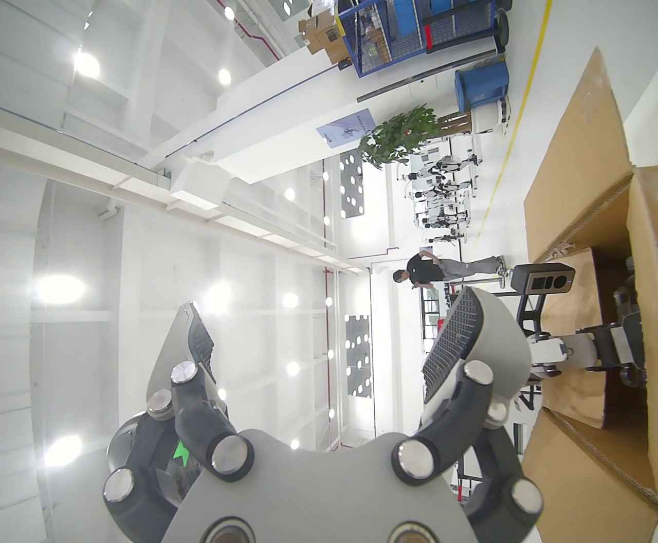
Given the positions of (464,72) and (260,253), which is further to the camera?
(260,253)

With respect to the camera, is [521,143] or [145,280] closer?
[521,143]

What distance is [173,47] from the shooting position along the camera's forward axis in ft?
19.349

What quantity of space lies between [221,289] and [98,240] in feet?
9.187

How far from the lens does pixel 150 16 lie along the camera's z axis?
17.995ft

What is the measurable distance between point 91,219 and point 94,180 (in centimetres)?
111.5

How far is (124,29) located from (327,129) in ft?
22.066

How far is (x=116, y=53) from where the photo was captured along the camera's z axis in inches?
217.56

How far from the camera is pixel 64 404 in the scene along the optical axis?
4.434m

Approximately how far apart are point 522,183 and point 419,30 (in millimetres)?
2042

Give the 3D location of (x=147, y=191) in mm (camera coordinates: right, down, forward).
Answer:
(-3637, -1682, 5036)

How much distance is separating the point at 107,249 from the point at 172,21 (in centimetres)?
600.0

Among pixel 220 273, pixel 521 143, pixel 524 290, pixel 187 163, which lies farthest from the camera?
pixel 220 273

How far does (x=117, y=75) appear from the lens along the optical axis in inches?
218.69

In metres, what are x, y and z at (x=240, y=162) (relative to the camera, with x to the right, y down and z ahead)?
(-1.522, -1.983, 4.478)

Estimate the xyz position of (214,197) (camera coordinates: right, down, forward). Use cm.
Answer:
(-217.9, -148.1, 490.6)

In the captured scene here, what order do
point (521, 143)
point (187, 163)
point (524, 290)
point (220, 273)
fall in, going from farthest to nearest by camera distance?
point (220, 273) → point (187, 163) → point (521, 143) → point (524, 290)

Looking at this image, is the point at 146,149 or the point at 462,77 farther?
the point at 146,149

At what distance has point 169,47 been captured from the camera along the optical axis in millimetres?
5865

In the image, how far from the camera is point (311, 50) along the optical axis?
9.150 feet

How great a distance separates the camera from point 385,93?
303.1 centimetres

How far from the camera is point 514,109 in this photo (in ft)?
8.411

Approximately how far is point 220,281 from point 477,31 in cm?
646.9
